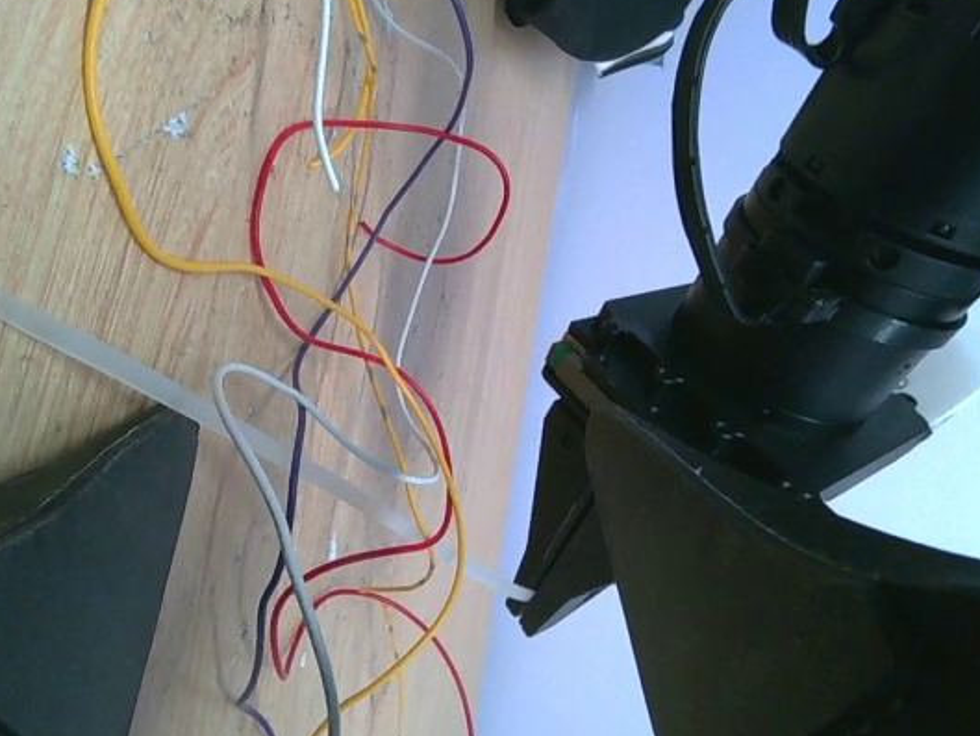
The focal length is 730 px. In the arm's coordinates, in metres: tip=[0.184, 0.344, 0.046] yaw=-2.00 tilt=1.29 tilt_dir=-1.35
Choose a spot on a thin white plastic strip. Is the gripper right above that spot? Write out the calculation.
Thin white plastic strip: pixel (34, 323)
Where the gripper would land: (221, 398)
Gap right in the image ≈ -0.044 m
Gap up in the image ≈ 0.027 m
Image right, in the arm's axes = (cos(yaw), sin(yaw)) = (cos(-2.00), sin(-2.00)) = (-0.416, -0.909)
Image up, in the arm's axes = (-sin(yaw), cos(yaw)) = (0.909, -0.416)
Move = gap right × image right + gap up × image up = -0.044 × (-0.416, -0.909) + 0.027 × (0.909, -0.416) = (0.043, 0.029) m
New position = tip + move = (0.184, 0.344) + (0.043, 0.029) = (0.227, 0.373) m
Length of the move = √(0.043² + 0.029²) = 0.052 m
Lined up (within 0.02 m)? 0.052 ≥ 0.02, so no
